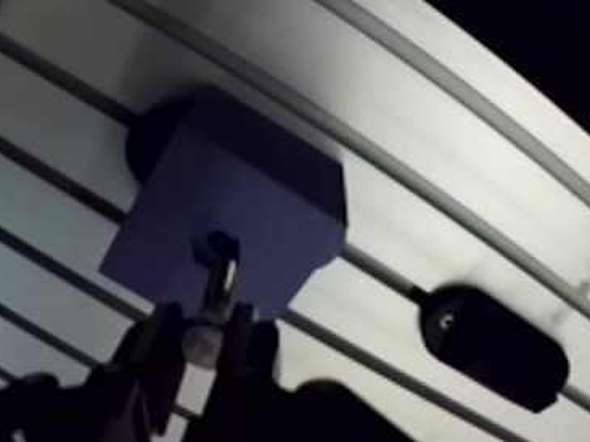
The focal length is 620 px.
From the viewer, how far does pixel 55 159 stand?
302mm

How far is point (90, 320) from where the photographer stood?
343 mm

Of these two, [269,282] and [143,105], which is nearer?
[269,282]

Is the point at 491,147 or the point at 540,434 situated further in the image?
the point at 540,434

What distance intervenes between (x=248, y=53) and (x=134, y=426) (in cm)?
19.3

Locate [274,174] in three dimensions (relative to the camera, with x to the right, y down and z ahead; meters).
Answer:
(-0.008, -0.018, 0.233)

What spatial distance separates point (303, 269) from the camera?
243 mm

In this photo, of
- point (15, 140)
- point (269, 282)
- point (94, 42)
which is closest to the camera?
point (269, 282)

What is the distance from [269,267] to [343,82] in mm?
96

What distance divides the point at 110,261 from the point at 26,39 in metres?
0.126

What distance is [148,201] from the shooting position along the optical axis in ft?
0.766

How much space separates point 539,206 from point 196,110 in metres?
0.178

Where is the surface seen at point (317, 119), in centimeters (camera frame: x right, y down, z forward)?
(1.1, -4.9, 29.7)

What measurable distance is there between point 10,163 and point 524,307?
0.293 meters

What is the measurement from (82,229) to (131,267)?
89mm

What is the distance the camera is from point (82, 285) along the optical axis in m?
0.337

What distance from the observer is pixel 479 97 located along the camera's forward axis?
28.7 centimetres

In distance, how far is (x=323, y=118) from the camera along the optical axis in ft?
0.975

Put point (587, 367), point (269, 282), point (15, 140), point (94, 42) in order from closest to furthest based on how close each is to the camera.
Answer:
point (269, 282) < point (94, 42) < point (15, 140) < point (587, 367)

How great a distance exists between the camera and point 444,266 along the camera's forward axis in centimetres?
31.8

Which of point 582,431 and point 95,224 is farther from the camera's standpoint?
point 582,431

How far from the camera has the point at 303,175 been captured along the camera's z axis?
0.818ft

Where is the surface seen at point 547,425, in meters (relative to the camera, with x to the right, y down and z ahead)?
(0.165, 0.131, 0.362)
